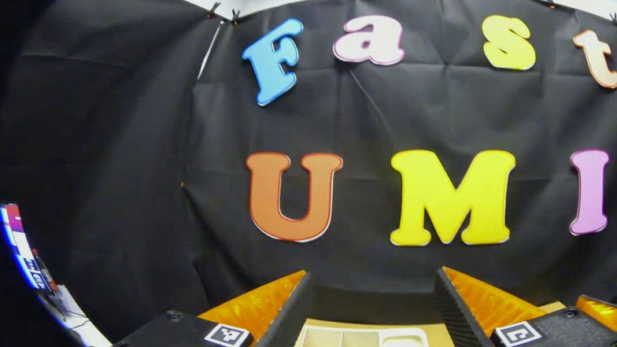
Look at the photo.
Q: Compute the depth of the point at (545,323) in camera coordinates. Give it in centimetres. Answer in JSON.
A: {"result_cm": 3.9}
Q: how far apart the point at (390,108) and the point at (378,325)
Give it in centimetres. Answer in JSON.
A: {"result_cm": 74.7}
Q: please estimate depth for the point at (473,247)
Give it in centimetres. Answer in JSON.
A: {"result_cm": 52.8}
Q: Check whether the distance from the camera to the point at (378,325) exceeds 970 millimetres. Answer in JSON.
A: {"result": false}
